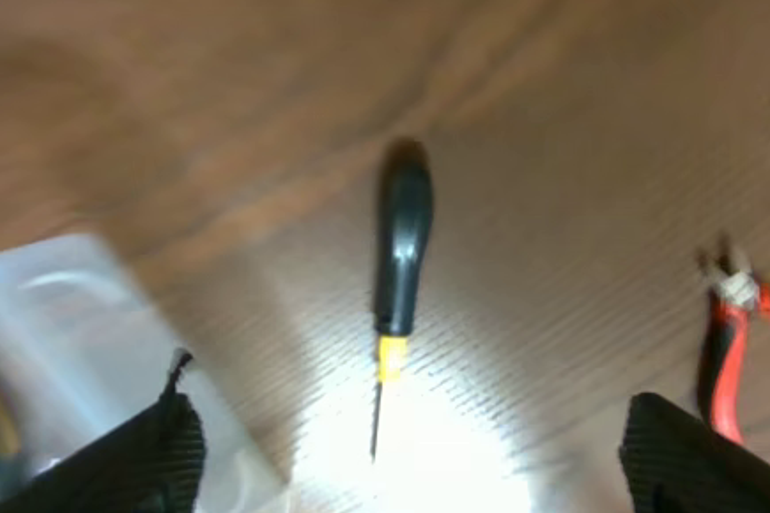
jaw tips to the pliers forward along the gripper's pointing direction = 0.169 m
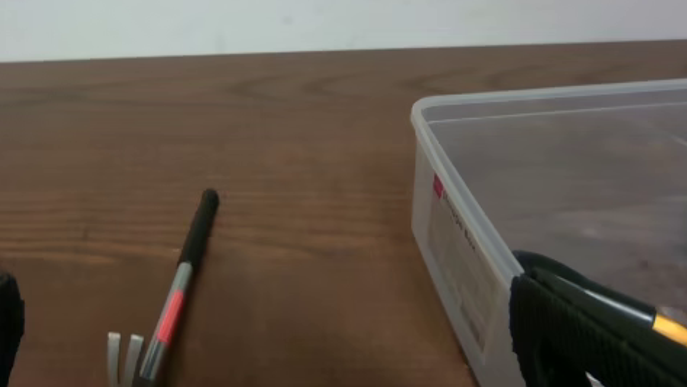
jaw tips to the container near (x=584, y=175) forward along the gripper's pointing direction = 0.237 m
